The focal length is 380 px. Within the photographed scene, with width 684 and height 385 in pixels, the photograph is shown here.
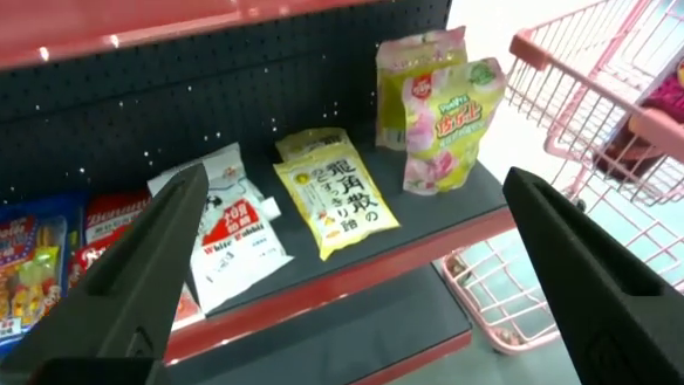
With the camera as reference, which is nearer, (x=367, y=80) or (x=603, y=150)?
(x=603, y=150)

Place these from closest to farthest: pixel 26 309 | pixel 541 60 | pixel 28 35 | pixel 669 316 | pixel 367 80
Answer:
1. pixel 669 316
2. pixel 28 35
3. pixel 26 309
4. pixel 541 60
5. pixel 367 80

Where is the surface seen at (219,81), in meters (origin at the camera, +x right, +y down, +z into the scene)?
(-0.186, -0.168, 0.574)

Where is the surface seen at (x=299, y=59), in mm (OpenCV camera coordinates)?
(-69, -211, 606)

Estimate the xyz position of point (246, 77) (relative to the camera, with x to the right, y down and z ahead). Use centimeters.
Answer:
(-14.9, -17.7, 58.9)

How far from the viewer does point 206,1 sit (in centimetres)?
21.1

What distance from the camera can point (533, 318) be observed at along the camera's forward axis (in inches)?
39.31

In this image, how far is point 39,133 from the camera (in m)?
0.511

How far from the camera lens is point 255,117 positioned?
0.647 metres

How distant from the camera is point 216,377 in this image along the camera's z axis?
798mm

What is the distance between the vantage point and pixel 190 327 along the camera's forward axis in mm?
477

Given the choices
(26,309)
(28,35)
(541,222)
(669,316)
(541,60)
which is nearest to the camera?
(669,316)

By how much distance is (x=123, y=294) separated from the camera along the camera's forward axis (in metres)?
0.076

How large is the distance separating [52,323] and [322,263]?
478 mm

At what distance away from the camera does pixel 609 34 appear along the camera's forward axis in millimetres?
705

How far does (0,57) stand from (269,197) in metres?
0.407

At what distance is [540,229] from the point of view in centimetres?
10.7

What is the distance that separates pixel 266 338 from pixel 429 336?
36.8 centimetres

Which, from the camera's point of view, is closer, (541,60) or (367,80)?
(541,60)

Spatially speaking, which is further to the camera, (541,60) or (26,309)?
(541,60)

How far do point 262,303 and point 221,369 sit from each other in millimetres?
412

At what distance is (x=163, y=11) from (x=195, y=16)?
0.016m

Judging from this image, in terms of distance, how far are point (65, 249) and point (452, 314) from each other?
2.567 feet
